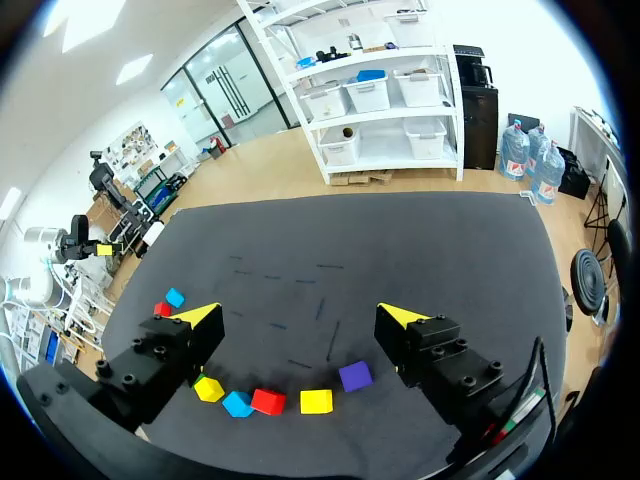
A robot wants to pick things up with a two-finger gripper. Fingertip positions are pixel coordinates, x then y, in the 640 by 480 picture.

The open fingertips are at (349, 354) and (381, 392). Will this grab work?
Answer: Yes

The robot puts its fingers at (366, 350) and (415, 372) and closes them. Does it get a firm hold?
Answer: No

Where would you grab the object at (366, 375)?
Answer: [[337, 384], [379, 369]]

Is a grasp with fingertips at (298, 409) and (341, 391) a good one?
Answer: Yes

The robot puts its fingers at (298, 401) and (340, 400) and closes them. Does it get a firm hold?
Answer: Yes

